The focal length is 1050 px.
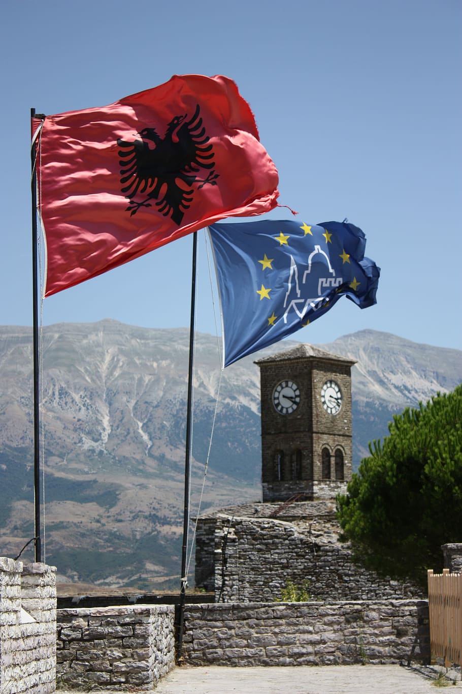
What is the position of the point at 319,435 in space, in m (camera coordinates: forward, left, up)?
(56.53, -4.76, -4.78)

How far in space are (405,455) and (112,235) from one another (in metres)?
15.1

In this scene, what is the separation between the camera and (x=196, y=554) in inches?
1740

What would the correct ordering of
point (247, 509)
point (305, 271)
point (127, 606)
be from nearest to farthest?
point (127, 606), point (305, 271), point (247, 509)

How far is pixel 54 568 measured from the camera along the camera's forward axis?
12.4 meters

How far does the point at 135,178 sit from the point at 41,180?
4.49 ft

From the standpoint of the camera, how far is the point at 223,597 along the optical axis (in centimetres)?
4156

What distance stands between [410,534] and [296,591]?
13.3m

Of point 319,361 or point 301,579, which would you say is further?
point 319,361

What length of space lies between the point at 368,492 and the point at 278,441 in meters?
29.1

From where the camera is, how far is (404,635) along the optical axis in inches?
607

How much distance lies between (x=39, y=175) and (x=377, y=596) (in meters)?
27.3

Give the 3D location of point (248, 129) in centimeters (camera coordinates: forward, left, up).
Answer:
(1595, -27, 329)

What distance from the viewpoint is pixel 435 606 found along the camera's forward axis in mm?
14969

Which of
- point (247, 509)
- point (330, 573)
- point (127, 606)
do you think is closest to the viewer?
point (127, 606)

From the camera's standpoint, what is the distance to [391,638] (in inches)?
605

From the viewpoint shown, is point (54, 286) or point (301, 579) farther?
point (301, 579)

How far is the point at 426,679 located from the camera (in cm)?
1338

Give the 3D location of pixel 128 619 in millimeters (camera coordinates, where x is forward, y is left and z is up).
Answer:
(13141, 1279, -3395)

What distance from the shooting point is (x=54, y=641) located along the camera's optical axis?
489 inches

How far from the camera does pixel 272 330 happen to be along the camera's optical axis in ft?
55.9

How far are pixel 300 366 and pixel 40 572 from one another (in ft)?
147
